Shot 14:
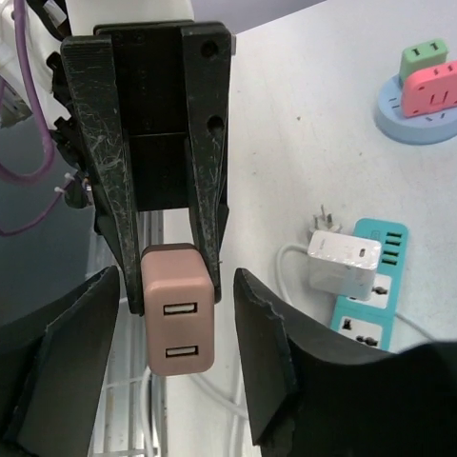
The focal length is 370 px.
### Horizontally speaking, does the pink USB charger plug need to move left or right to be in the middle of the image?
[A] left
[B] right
A

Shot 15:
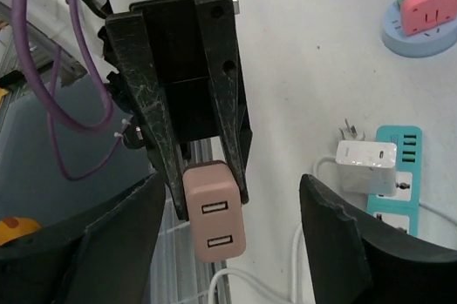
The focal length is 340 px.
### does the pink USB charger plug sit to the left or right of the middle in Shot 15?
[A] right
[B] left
A

